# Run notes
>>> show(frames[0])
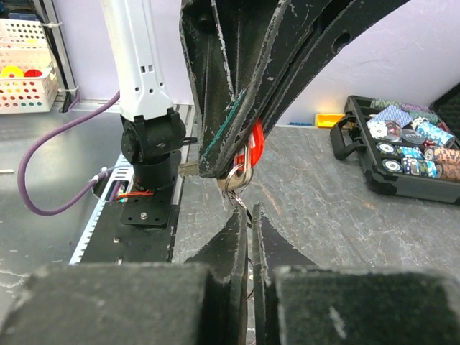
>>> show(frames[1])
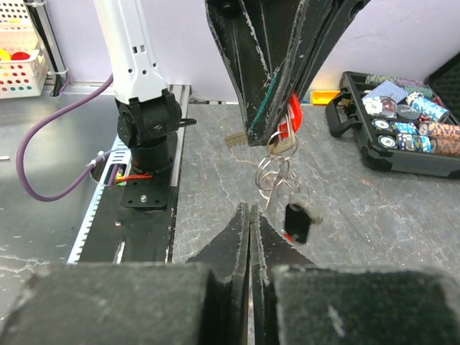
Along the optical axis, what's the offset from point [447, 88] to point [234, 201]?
-19.0 centimeters
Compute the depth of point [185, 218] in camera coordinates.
47.7 centimeters
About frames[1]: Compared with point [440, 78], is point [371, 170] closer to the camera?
yes
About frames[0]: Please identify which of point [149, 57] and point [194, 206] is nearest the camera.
point [149, 57]
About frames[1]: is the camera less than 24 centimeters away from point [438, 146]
no
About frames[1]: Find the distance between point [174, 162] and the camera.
56.7 centimeters
